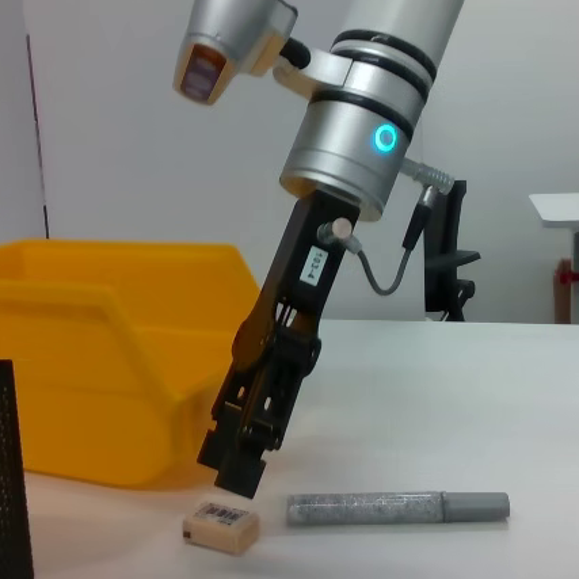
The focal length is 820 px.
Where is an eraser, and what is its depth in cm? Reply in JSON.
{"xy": [218, 525], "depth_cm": 39.9}
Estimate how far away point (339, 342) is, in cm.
73.8
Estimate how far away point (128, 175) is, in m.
0.86
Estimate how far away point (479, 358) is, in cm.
67.4
